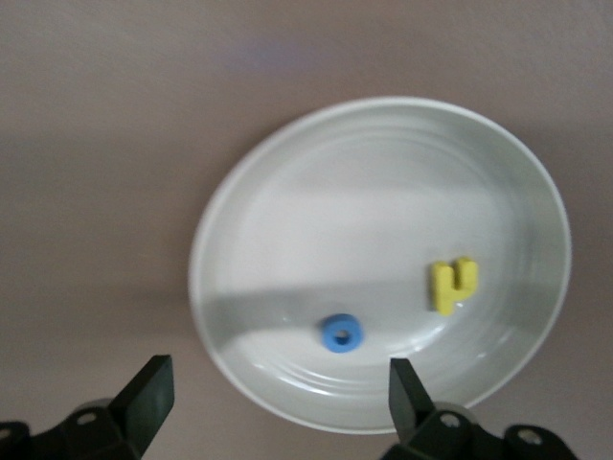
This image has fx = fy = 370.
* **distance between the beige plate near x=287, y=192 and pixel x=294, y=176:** 0.9 centimetres
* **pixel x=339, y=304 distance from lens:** 22.1 centimetres
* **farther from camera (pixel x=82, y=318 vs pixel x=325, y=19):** Pixel x=82, y=318
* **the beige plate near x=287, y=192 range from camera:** 19.5 centimetres
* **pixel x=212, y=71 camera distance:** 17.7 centimetres
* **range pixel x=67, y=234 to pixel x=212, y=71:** 12.1 centimetres
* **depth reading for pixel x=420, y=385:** 12.5 centimetres
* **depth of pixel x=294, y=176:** 19.2 centimetres
